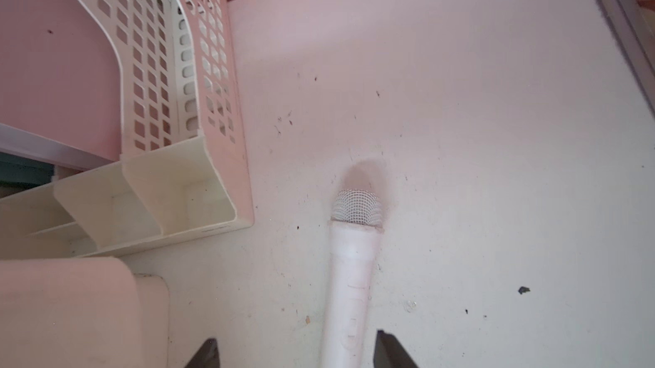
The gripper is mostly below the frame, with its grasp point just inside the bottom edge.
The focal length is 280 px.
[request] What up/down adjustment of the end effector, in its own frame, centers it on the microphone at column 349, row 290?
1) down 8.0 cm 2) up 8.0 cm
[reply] 1
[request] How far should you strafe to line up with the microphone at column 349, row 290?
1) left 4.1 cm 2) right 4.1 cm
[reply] 2
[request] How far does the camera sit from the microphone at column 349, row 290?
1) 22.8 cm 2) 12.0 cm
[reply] 1
